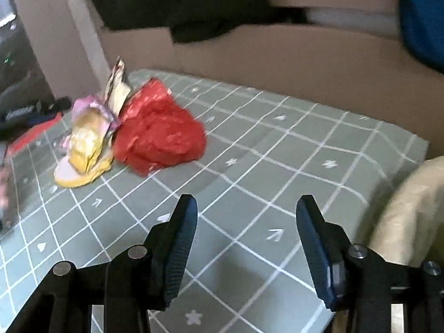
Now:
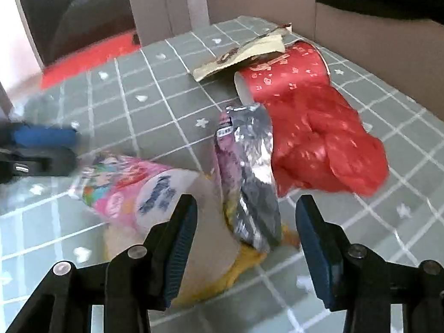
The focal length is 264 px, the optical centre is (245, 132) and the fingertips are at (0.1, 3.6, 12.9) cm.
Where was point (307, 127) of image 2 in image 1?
[142, 126]
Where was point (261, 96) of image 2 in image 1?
[124, 121]
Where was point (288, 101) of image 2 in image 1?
[136, 117]
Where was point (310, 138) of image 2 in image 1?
[144, 132]
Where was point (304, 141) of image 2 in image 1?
[141, 135]
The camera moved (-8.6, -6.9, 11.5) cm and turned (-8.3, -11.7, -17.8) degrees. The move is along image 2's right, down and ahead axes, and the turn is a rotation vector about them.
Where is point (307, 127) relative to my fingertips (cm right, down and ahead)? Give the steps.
Same point in image 1: (142, 126)
Lens distortion: too large to triangulate
Estimated depth ≈ 17.8 cm
Right of the camera = (x - centre x) · depth / focal length = (307 - 245) · 17.8 / 264 = 4.2 cm
Down from the camera = (y - centre y) · depth / focal length = (127 - 132) · 17.8 / 264 = -0.3 cm
From the fingertips = (right, down, depth) - fingertips = (4.2, -0.3, 17.8) - (0.1, 3.6, 12.9) = (4.1, -3.9, 4.9) cm
Between the fingers? no
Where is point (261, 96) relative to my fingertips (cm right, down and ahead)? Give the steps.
Same point in image 1: (124, 121)
Lens distortion: too large to triangulate
Estimated depth ≈ 24.1 cm
Right of the camera = (x - centre x) · depth / focal length = (261 - 245) · 24.1 / 264 = 1.5 cm
Down from the camera = (y - centre y) · depth / focal length = (96 - 132) · 24.1 / 264 = -3.3 cm
From the fingertips = (right, down, depth) - fingertips = (1.5, -3.3, 24.1) - (0.1, 3.6, 12.9) = (1.4, -6.9, 11.2) cm
Between the fingers? no
